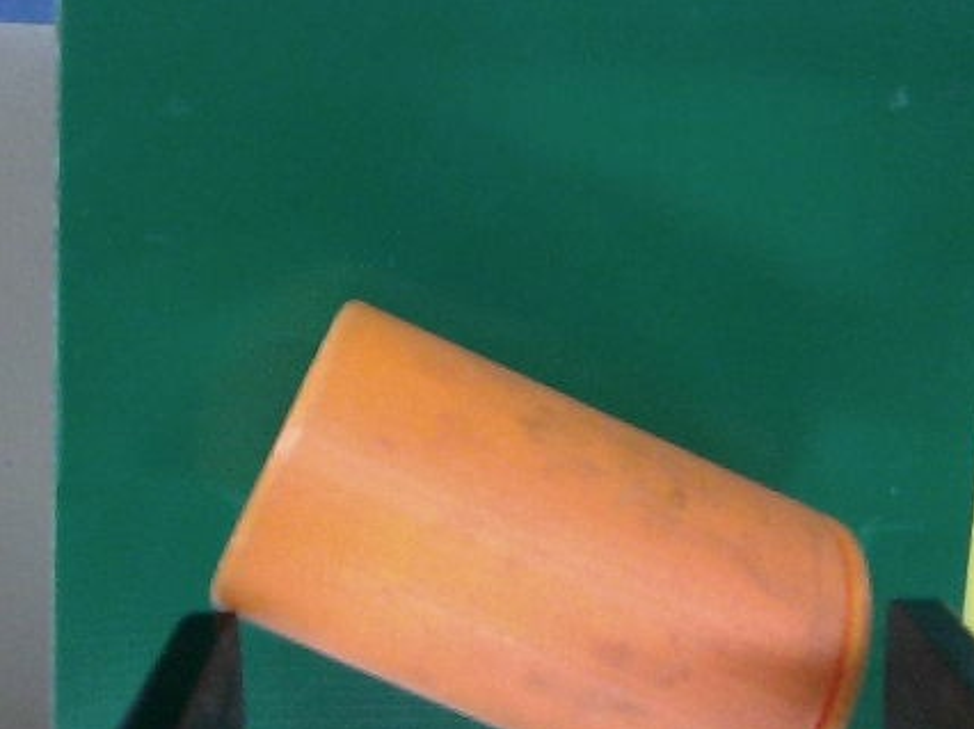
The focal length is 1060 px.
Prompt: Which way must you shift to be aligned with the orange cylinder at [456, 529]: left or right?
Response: Left

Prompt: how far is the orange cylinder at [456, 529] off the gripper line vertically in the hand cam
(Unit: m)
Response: Up 0.025 meters

